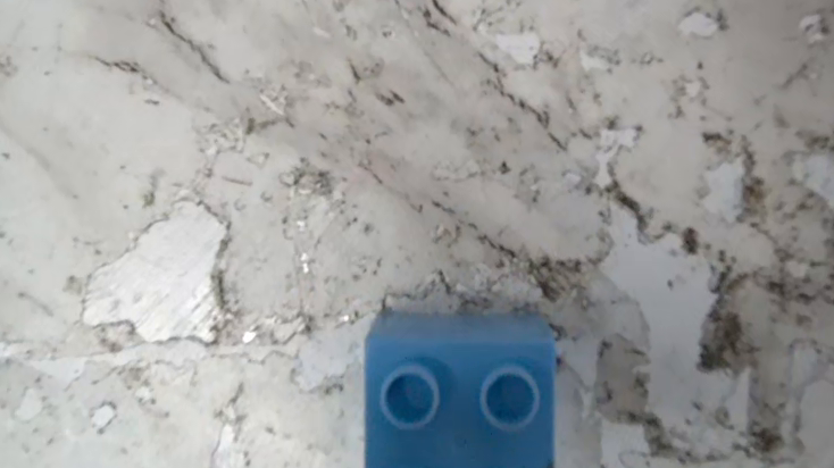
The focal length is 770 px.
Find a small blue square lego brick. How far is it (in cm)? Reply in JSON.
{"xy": [460, 376], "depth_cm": 12.5}
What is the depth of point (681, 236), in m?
0.143
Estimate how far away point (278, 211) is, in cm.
14.5
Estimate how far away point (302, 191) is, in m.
0.145
